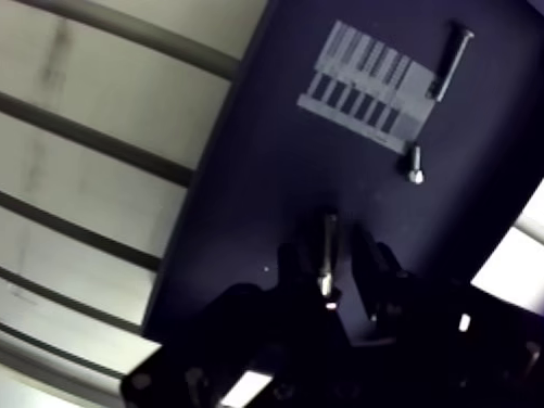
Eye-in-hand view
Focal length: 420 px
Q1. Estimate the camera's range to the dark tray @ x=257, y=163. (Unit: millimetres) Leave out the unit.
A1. 164

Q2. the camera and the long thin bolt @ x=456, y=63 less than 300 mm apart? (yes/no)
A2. yes

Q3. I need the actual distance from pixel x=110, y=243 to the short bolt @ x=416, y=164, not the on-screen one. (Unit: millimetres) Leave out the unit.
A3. 144

